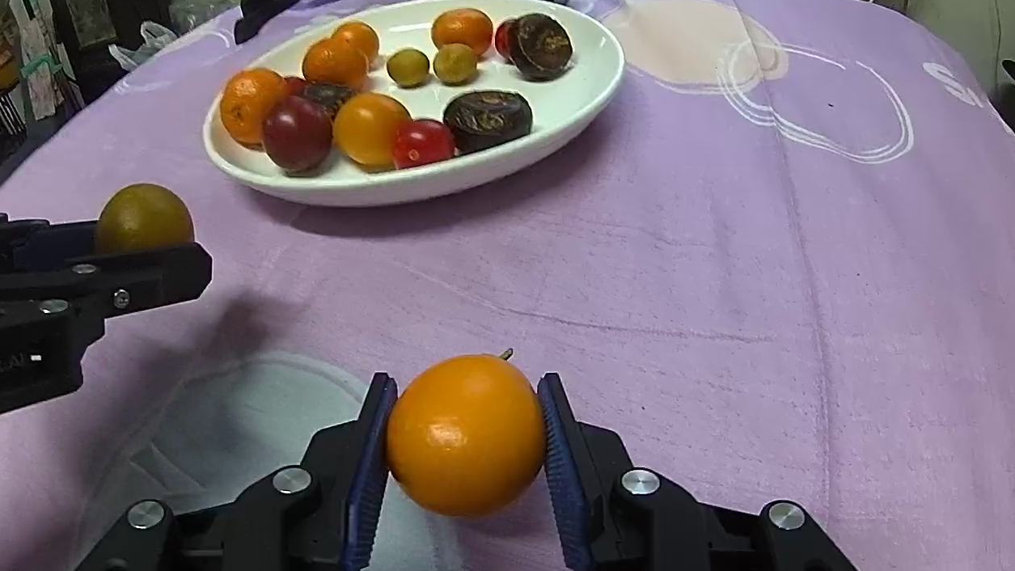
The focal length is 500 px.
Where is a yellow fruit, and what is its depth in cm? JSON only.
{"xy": [143, 216], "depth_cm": 13.5}
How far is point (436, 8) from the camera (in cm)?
36.5
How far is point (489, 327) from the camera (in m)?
0.182
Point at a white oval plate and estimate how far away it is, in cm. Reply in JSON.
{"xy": [327, 190], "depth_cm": 19.5}
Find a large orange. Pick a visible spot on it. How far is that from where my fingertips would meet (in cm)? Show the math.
Where the fingertips would meet: pixel (471, 399), depth ≈ 12.9 cm
Large orange: pixel (467, 435), depth ≈ 9.2 cm
Forward = object depth - fingertip depth = 9.2 - 12.9 = -3.7 cm
Right of the fingertips ≈ -0.1 cm
Down from the fingertips ≈ -0.3 cm
Distance = √(forward² + right² + down²) = √((-3.7)² + (-0.1)² + (-0.3)²) = 3.7 cm
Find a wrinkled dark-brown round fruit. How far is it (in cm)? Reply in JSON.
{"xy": [480, 117], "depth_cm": 22.3}
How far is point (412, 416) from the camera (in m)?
0.097
